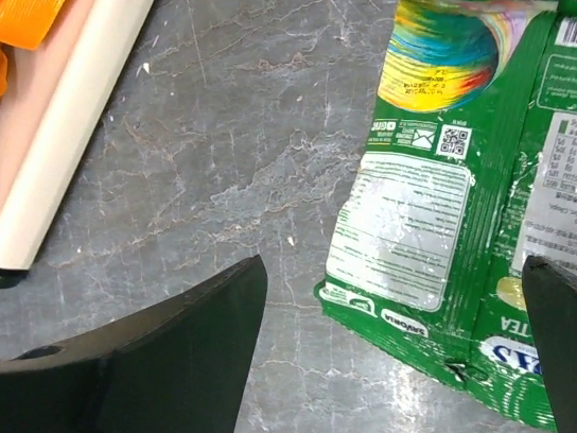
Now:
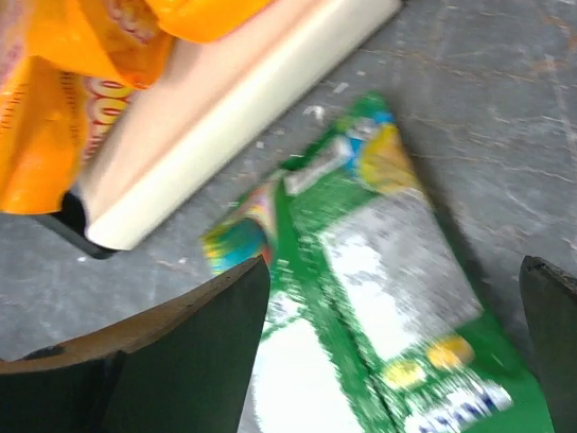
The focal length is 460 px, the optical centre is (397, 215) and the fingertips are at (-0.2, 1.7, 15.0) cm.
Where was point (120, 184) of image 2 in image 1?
out of view
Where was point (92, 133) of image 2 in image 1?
out of view
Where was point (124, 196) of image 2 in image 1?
[4, 207]
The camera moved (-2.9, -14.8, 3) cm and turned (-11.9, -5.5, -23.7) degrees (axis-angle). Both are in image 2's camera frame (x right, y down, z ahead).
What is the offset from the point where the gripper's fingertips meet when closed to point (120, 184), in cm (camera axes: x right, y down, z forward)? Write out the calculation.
Match in image 1: out of view, so can't triangulate
Depth ~ 26.7 cm
Right of the camera = (x - centre x) * depth / focal length = (120 - 397) * 26.7 / 460 = -16.1 cm
Down from the camera = (y - centre y) * depth / focal length = (184 - 215) * 26.7 / 460 = -1.8 cm
Offset = (right, down, depth) - fingertips = (-16.1, -1.8, 26.7) - (-0.2, 1.7, 15.0) = (-15.9, -3.5, 11.7) cm
Between the fingers? no
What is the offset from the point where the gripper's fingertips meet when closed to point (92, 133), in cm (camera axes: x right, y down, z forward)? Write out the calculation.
Match in image 1: out of view, so can't triangulate
Depth ~ 25.6 cm
Right of the camera = (x - centre x) * depth / focal length = (92 - 397) * 25.6 / 460 = -17.0 cm
Down from the camera = (y - centre y) * depth / focal length = (133 - 215) * 25.6 / 460 = -4.6 cm
Offset = (right, down, depth) - fingertips = (-17.0, -4.6, 25.6) - (-0.2, 1.7, 15.0) = (-16.8, -6.3, 10.6) cm
Between the fingers? no
